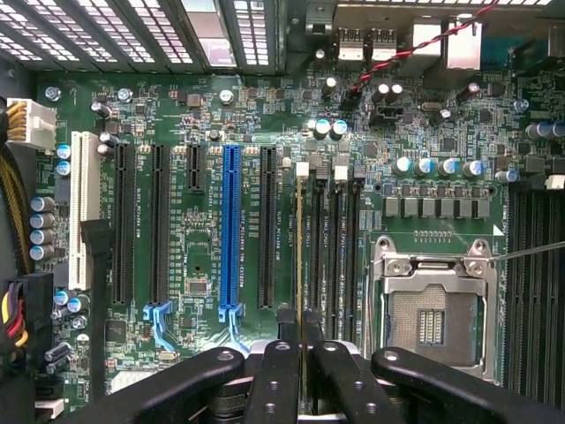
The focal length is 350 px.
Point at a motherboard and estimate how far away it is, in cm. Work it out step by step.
Position in the image: (256, 199)
Edges: (50, 242), (507, 234)
Size in pixels = sqrt((507 - 50)^2 + (242 - 234)^2) = 457 px
Physical size ≈ 26.5 cm
Depth = focal length * physical size / size in pixels = 350 * 26.5 / 457 = 20.3 cm
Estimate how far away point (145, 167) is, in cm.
20.0
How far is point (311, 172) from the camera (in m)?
0.195
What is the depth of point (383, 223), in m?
0.200
